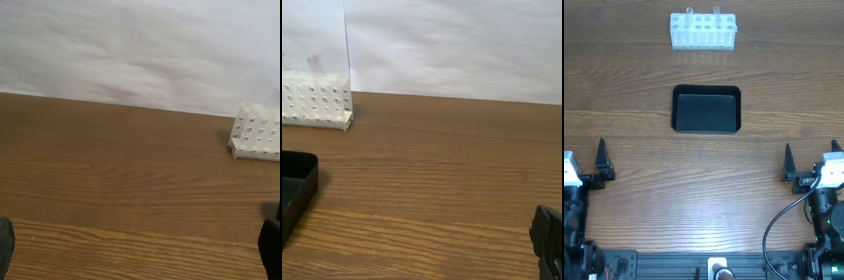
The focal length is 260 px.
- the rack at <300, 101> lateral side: left
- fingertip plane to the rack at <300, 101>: 0.36 m
